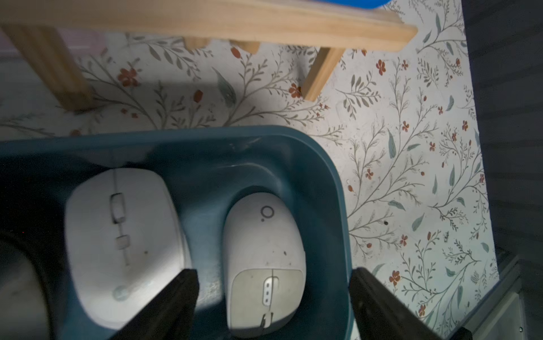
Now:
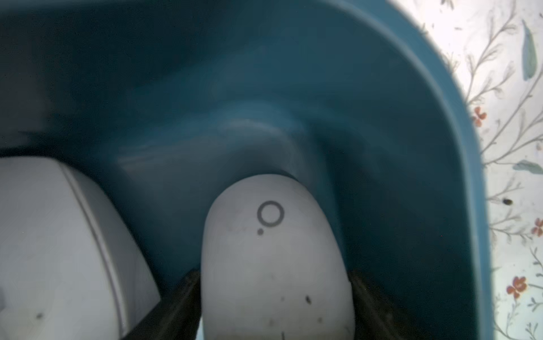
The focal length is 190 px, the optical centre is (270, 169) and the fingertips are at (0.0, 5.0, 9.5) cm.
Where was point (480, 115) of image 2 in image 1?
[370, 173]
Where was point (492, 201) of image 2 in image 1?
[378, 222]
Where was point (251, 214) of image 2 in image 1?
[257, 211]
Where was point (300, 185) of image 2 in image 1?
[277, 200]
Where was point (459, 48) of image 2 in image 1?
[359, 138]
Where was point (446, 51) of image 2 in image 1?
[352, 138]
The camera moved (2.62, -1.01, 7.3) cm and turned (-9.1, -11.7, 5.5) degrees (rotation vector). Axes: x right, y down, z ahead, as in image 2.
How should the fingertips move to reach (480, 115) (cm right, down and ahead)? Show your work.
Same point in image 1: (370, 173)
Lens distortion: small
With the camera's turn undone = (370, 173) rotated by (9.1, 11.7, -5.5) degrees = (427, 128)
Parallax in x = 427 - 480 = -53 px
Pixels from centre = 427 - 270 = 157 px
Depth = (focal length * move right - pixels from centre * move ahead) / parallax = (190 * 2.62 - 157 * 7.3) / (-53) = (497.8 - 1146.1) / (-53) = -648.3 / (-53) = 12.2 cm
Right of the camera ≈ 13.5 cm
Down from the camera ≈ -3.3 cm
From the fingertips = (right, down, depth) - fingertips = (13.5, -3.3, 12.2) - (0.0, 5.0, 9.5) = (13.5, -8.3, 2.7) cm
Would closing now pinch that exact spot? no
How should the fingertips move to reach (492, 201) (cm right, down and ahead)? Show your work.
Same point in image 1: (378, 222)
Lens distortion: small
With the camera's turn undone = (378, 222) rotated by (9.1, 11.7, -5.5) degrees = (437, 182)
Parallax in x = 437 - 492 = -55 px
Pixels from centre = 437 - 270 = 167 px
Depth = (focal length * move right - pixels from centre * move ahead) / parallax = (190 * 2.62 - 167 * 7.3) / (-55) = (497.8 - 1219.1) / (-55) = -721.3 / (-55) = 13.1 cm
Right of the camera ≈ 15.3 cm
Down from the camera ≈ 2.0 cm
From the fingertips = (right, down, depth) - fingertips = (15.3, 2.0, 13.1) - (0.0, 5.0, 9.5) = (15.3, -3.0, 3.6) cm
Would closing now pinch that exact spot? no
